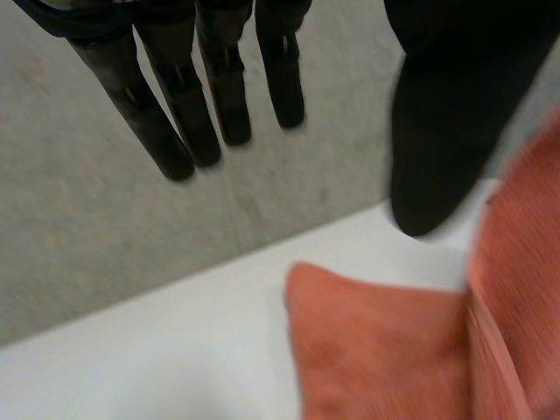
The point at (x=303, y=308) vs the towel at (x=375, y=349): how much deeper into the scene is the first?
64 millimeters.

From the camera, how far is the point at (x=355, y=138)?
804 millimeters.

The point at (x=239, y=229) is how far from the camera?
709 millimeters.

